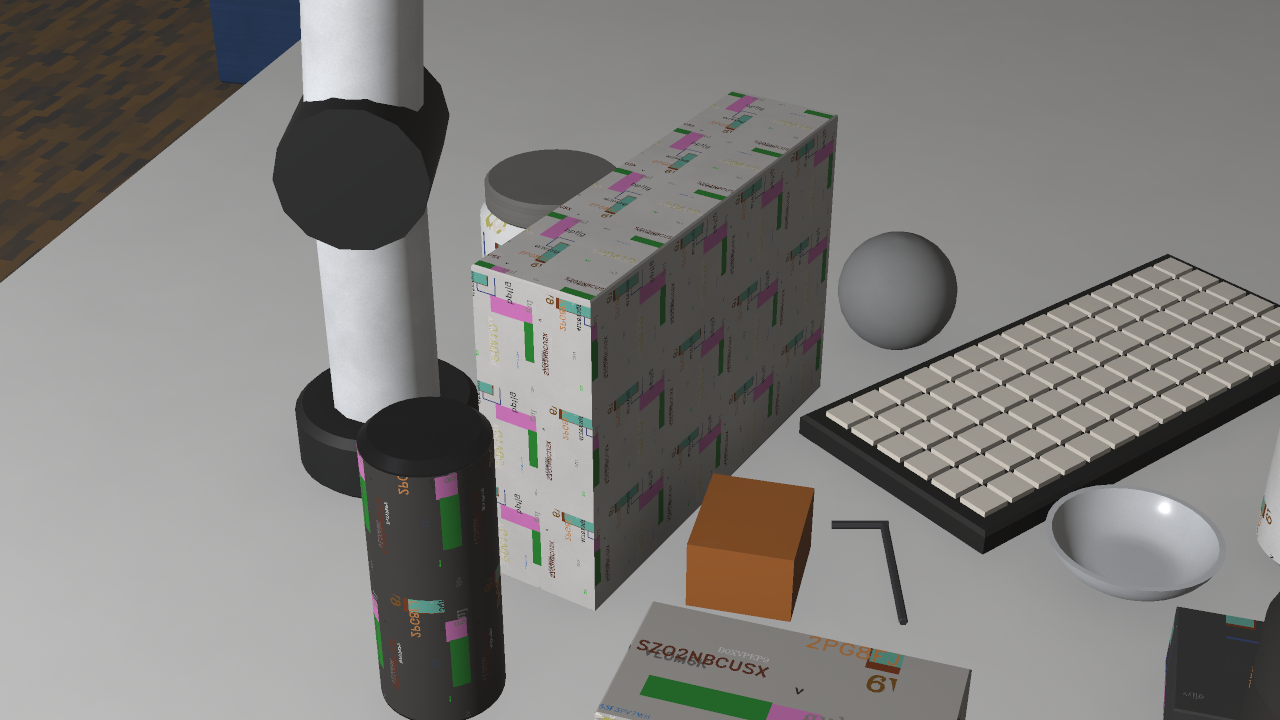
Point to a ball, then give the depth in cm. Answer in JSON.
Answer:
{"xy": [897, 290], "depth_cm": 93.8}

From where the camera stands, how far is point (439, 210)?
1132mm

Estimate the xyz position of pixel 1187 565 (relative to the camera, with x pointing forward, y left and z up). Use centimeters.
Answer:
(80.2, -25.5, -9.6)

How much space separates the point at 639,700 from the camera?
61.9 cm

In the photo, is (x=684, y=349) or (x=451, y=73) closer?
(x=684, y=349)

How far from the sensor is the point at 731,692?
623 mm

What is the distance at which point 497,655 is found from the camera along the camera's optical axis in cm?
71.6

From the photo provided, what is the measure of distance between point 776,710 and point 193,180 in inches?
27.66

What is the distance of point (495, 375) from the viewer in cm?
74.7

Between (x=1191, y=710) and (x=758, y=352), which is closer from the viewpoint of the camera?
(x=1191, y=710)

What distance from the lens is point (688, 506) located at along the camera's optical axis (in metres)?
0.838

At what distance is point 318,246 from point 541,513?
0.555 ft

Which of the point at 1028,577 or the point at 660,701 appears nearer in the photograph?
the point at 660,701

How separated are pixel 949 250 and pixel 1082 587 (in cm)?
33.6

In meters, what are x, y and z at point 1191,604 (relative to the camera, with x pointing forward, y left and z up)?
(0.787, -0.252, -0.112)

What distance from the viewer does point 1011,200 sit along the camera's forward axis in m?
1.146

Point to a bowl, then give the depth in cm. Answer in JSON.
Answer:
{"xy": [1135, 542], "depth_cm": 82.0}

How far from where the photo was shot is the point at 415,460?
2.132ft

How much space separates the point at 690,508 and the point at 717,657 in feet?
0.674
